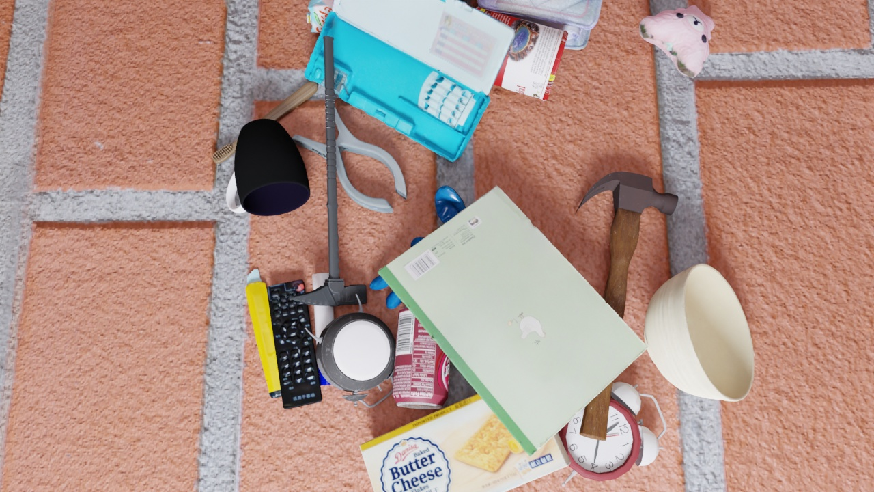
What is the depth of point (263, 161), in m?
0.732
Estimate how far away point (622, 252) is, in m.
0.710
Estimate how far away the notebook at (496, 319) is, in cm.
68.6
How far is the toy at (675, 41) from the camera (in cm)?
80.3
